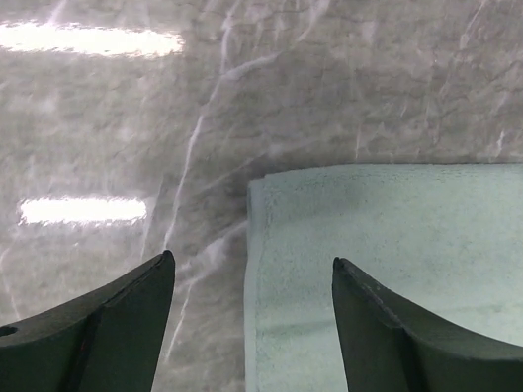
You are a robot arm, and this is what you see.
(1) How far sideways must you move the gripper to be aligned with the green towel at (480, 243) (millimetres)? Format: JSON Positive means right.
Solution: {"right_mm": 143}
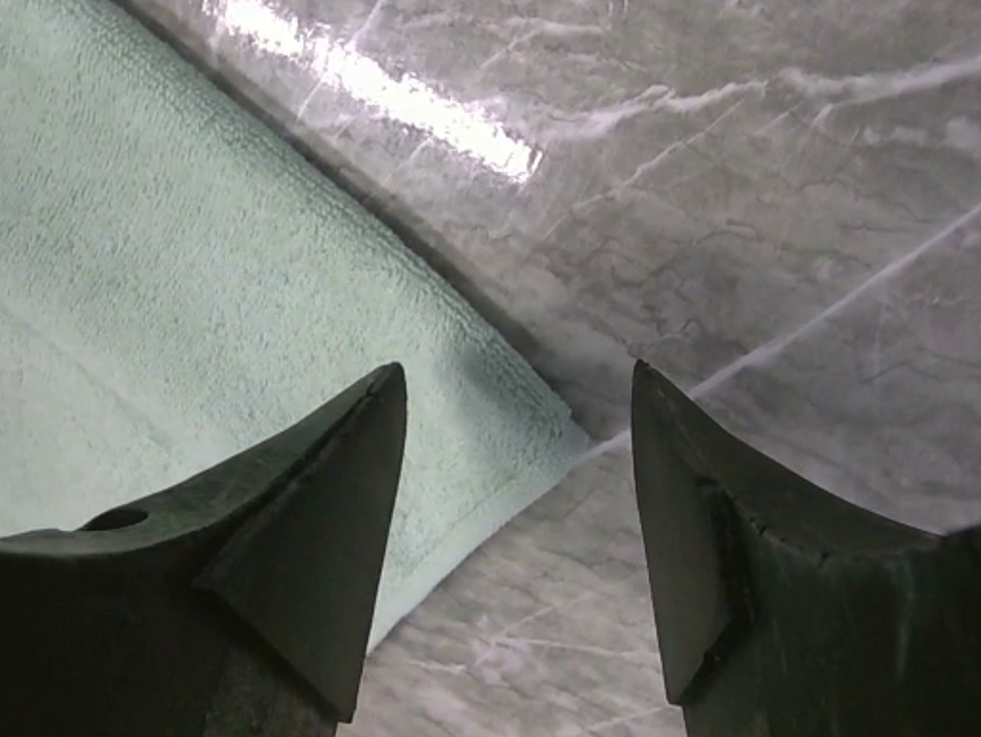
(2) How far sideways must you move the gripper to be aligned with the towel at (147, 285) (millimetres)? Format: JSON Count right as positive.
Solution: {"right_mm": -97}
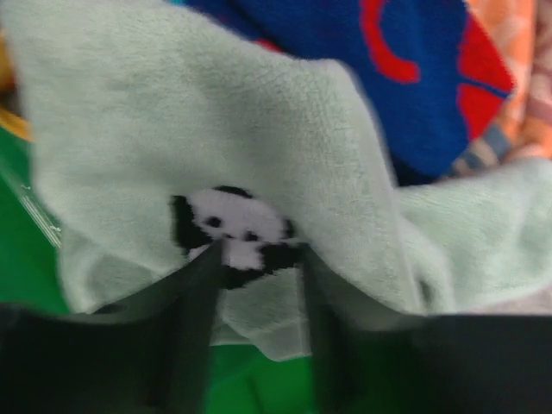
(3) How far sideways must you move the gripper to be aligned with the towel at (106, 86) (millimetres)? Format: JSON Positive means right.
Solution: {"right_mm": -43}
